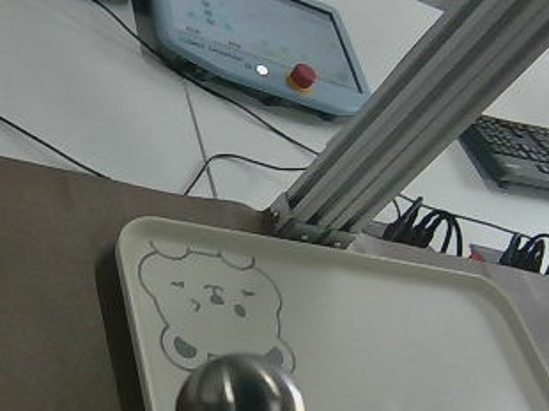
How much distance separates the camera from point <38, 101>, in cm? Roughly is fine. Roughly 75 cm.
Estimate how far from the lens point <541, 229> is. Use cm. Roughly is fine. It's 114 cm away.
i need the depth for point <220, 96>
Use cm. Roughly is fine. 92 cm from the camera.
For the log: distance between point <349, 151> and point <286, 341>, in cm? Roughly is fine. Around 14 cm, point to point.
Say how far point <220, 96> is from point <541, 229>. Use cm. Roughly is fine. Best guess: 49 cm.
Depth to point <188, 183>, please. Use cm. Roughly is fine. I'd say 79 cm.
